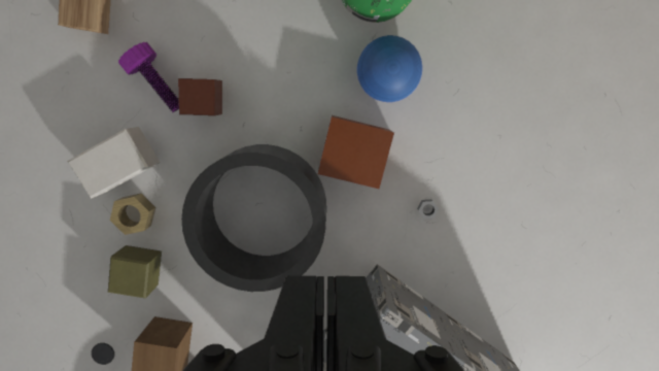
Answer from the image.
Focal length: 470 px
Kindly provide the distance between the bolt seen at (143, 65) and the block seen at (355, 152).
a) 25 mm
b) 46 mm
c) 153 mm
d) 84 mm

c

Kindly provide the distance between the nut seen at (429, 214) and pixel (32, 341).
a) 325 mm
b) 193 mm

a

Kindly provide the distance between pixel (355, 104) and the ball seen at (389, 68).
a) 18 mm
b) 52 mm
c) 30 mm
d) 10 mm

b

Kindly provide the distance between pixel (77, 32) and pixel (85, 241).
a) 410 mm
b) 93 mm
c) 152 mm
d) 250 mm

c

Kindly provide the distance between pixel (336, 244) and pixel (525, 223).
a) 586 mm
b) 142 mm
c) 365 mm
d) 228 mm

b

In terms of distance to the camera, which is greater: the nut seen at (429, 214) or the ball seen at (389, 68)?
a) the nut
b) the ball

a

